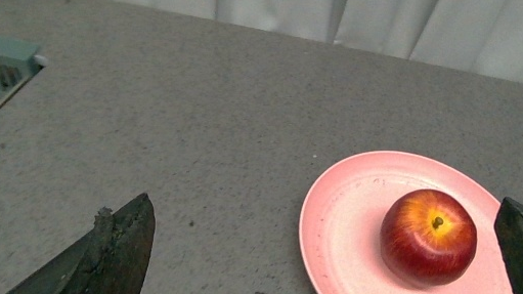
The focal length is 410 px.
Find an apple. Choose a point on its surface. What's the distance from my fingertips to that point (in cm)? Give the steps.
Where the fingertips would meet: at (324, 210), depth ≈ 10.2 cm
Apple: at (428, 237), depth ≈ 33.0 cm
Forward = object depth - fingertip depth = 33.0 - 10.2 = 22.8 cm
Right of the fingertips ≈ 10.8 cm
Down from the fingertips ≈ 6.3 cm
Straight-line distance = √(forward² + right² + down²) = √(22.8² + 10.8² + 6.3²) = 26.0 cm
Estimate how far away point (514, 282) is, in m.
0.092
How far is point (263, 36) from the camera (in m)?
0.658
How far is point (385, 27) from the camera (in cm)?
64.0
